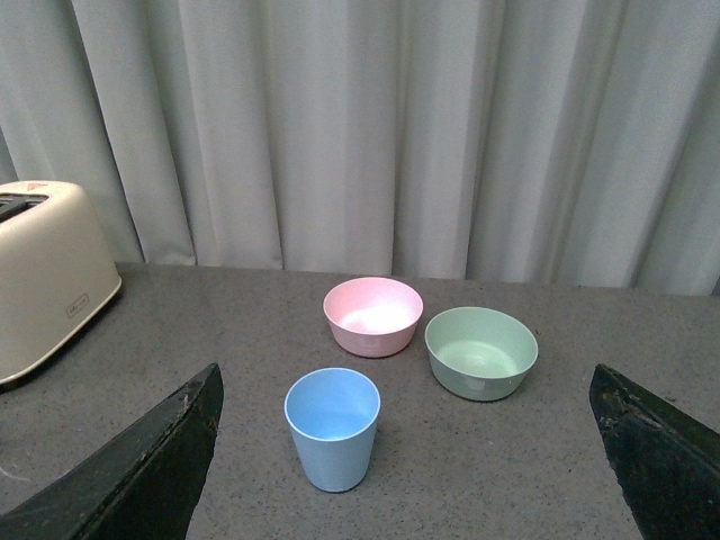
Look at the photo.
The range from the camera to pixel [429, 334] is 51cm.
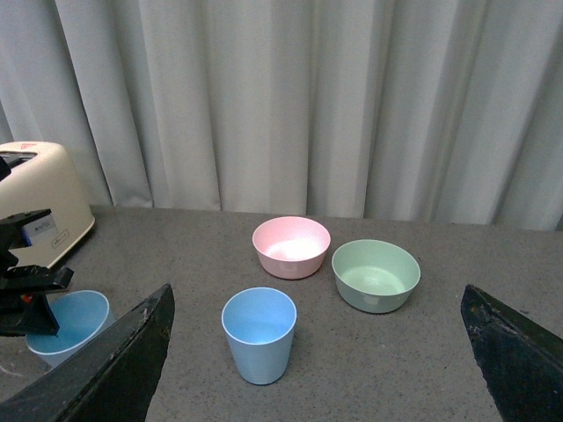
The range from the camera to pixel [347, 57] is 55cm.
